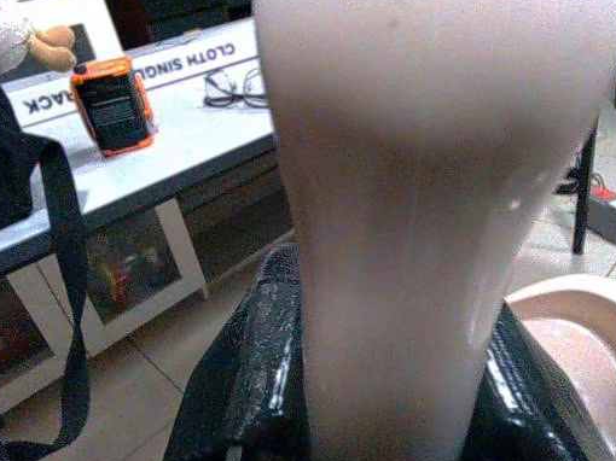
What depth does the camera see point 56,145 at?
40.3 cm

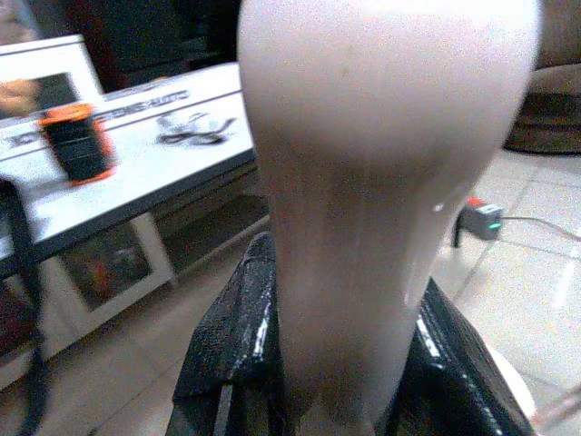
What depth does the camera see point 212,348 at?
6.2 cm

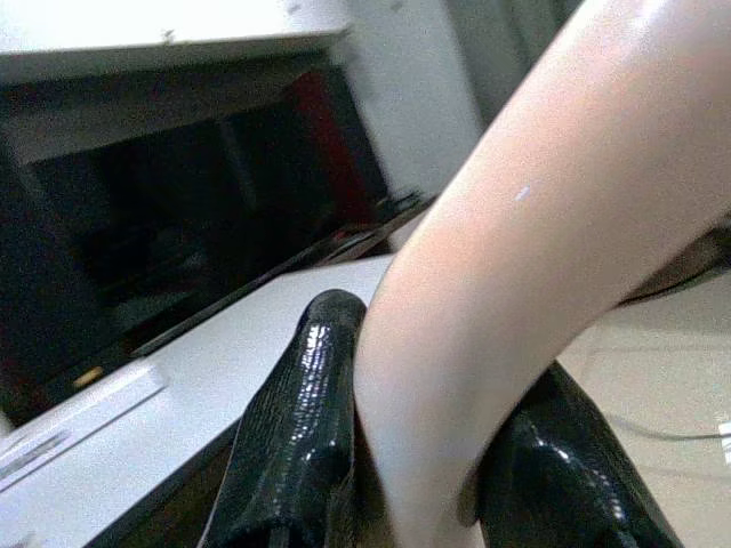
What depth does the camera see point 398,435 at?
6.1 cm

